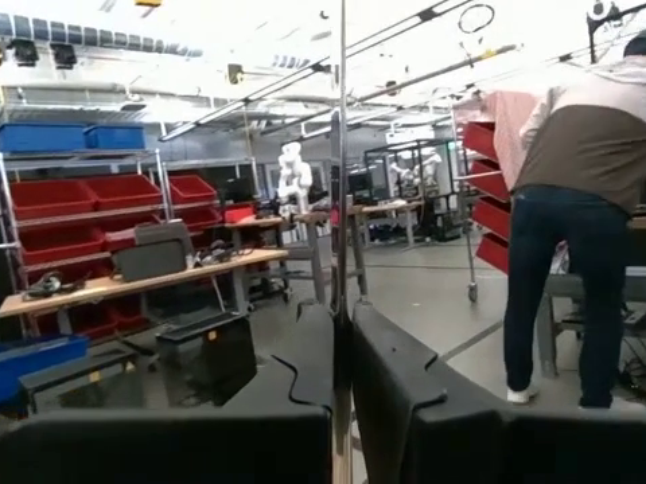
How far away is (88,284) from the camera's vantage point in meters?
2.77

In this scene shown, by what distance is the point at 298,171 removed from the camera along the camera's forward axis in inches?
140.35

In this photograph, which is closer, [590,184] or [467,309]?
[590,184]

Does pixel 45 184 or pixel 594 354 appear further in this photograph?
pixel 45 184

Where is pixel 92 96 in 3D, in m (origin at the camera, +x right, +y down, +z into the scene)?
(-2.509, -1.588, 4.542)

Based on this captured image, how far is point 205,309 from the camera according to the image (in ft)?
10.77

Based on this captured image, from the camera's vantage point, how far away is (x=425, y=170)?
6.14 metres

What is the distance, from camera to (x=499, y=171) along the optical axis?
11.755ft

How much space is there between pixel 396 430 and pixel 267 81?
5795 millimetres

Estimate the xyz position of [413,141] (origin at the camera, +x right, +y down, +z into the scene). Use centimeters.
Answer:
(124.9, -138.6, 605.5)

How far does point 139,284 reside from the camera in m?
2.59

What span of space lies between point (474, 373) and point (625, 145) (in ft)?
4.70

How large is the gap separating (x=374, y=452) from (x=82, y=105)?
5.32 m

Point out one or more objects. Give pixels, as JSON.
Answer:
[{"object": "thin upright utensil", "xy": [338, 162]}]

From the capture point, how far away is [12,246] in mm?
2959

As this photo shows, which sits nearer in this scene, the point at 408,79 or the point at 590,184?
the point at 590,184

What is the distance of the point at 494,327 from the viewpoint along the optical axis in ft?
10.60

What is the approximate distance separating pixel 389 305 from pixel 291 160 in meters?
1.64
